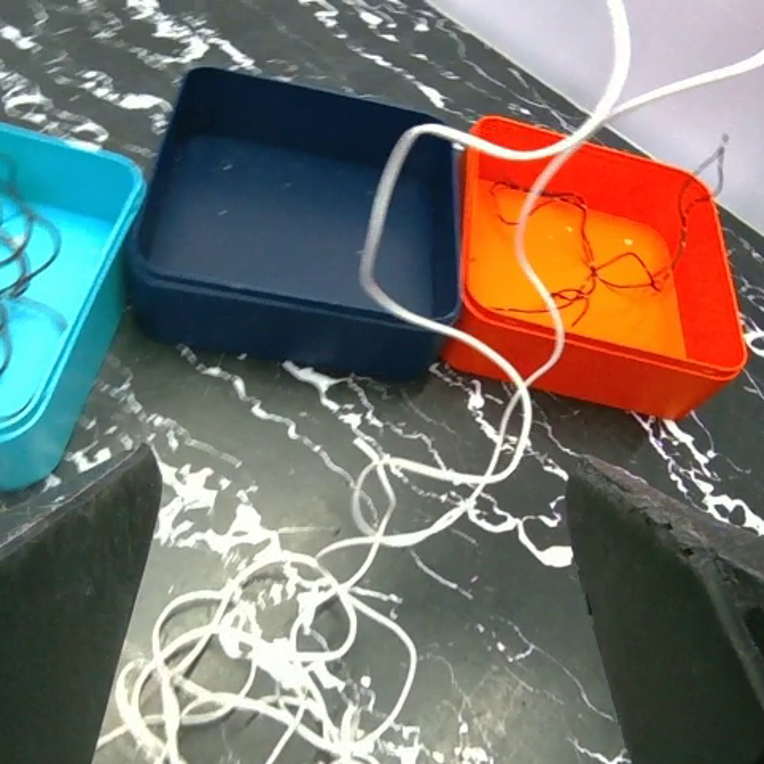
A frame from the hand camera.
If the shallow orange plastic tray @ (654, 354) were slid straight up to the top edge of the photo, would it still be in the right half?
yes
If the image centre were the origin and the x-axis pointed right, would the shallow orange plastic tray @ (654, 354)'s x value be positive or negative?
positive
